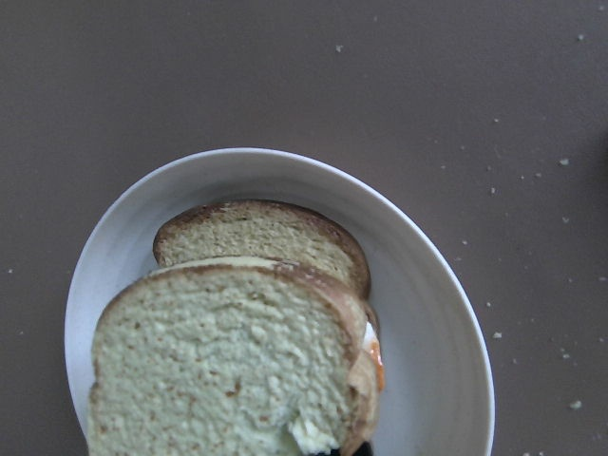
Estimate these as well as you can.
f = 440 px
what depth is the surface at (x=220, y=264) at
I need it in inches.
5.3
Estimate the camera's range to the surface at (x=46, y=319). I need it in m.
0.260
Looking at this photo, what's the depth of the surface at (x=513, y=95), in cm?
17.2
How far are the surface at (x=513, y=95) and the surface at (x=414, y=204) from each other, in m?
0.057
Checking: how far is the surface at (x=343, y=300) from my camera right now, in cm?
13.7
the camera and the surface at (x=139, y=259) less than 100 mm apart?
No
